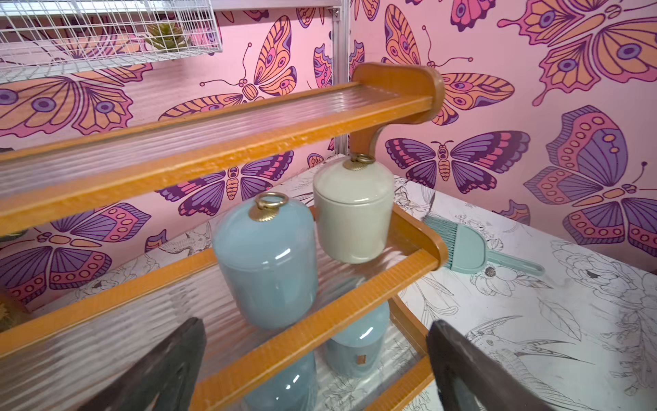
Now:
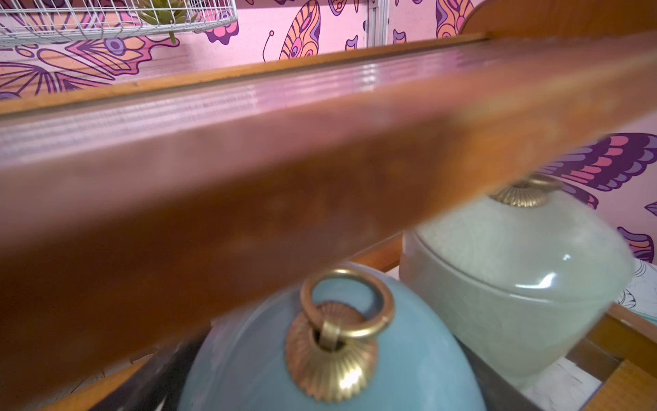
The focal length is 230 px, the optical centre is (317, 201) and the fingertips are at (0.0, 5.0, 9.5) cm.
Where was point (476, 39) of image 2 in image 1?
[354, 85]
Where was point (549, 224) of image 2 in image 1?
[360, 176]
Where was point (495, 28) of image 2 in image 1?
[364, 79]
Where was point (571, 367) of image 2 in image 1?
[398, 253]
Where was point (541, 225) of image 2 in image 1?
[357, 177]
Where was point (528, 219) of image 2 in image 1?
[353, 174]
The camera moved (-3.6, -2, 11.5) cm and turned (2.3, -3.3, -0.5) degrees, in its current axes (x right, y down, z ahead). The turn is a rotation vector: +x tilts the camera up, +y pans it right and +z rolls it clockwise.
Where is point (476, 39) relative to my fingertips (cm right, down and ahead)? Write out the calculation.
Same point in image 1: (354, 85)
Lens distortion: small
Corrected for the turn = (354, 85) rotated by (-2.3, 3.3, 0.5) degrees = (368, 96)
Disparity in x = 368 − 476 = -108 px
Pixels from centre = 368 − 317 = 51 px
Depth = (focal length × move right − pixels from centre × move ahead) ÷ disparity = (230 × (-3.6) − 51 × 11.5) ÷ (-108) = (-828 − 586.5) ÷ (-108) = -1414.5 ÷ (-108) = 13.1 cm
Right of the camera ≈ 9.1 cm
Down from the camera ≈ -8.7 cm
From the fingertips = (right, down, depth) − fingertips = (9.1, -8.7, 13.1) − (0.0, 5.0, 9.5) = (9.1, -13.7, 3.6) cm
Between the fingers? no
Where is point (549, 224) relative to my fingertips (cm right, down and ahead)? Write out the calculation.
Same point in image 1: (360, 176)
Lens distortion: small
Corrected for the turn = (360, 176) rotated by (-2.3, 3.3, 0.5) degrees = (374, 185)
Disparity in x = 374 − 549 = -175 px
Pixels from centre = 374 − 317 = 57 px
Depth = (focal length × move right − pixels from centre × move ahead) ÷ disparity = (230 × (-3.6) − 57 × 11.5) ÷ (-175) = (-828 − 655.5) ÷ (-175) = -1483.5 ÷ (-175) = 8.5 cm
Right of the camera = (x − centre x) × depth ÷ focal length = (549 − 317) × 8.5 ÷ 230 = 8.6 cm
Down from the camera = (y − centre y) × depth ÷ focal length = (224 − 201) × 8.5 ÷ 230 = 0.8 cm
From the fingertips = (right, down, depth) − fingertips = (8.6, 0.8, 8.5) − (0.0, 5.0, 9.5) = (8.6, -4.2, -1.0) cm
Between the fingers? no
